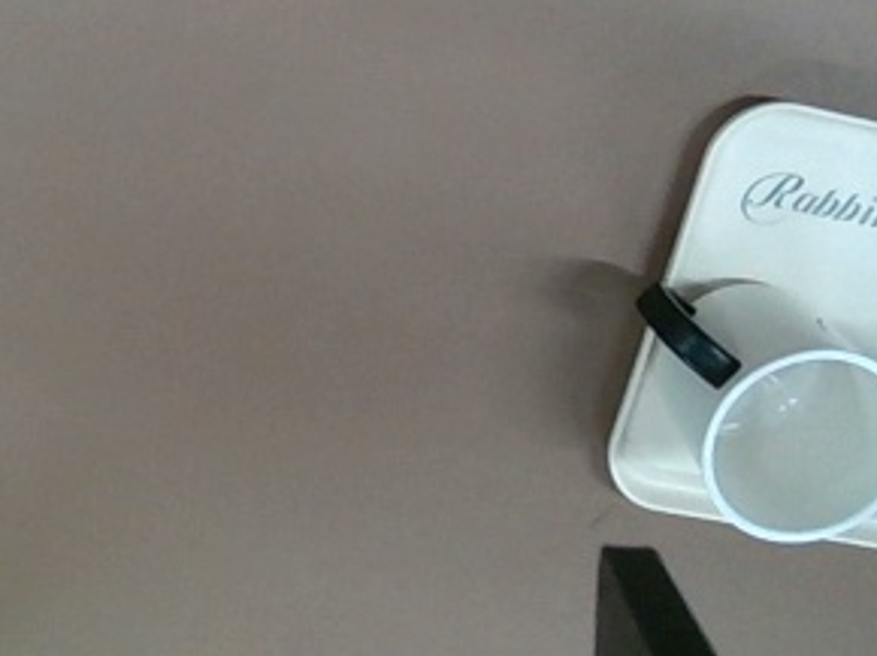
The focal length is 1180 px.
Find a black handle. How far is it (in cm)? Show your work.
Location: (666, 312)
Edge pixels: (644, 290), (731, 377)
Size in the image = sqrt((731 - 644)^2 + (377 - 290)^2) = 123 px
Physical size ≈ 5.5 cm
Distance = focal length * physical size / size in the image = 1180 * 5.5 / 123 = 52.8 cm
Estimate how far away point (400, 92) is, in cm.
54.4
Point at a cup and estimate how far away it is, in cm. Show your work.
Location: (815, 427)
Edge pixels: (747, 282), (843, 530)
Size in the image = sqrt((843 - 747)^2 + (530 - 282)^2) = 266 px
Physical size ≈ 11.8 cm
Distance = focal length * physical size / size in the image = 1180 * 11.8 / 266 = 52.3 cm
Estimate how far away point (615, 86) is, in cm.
54.8
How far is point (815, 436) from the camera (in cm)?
57.4
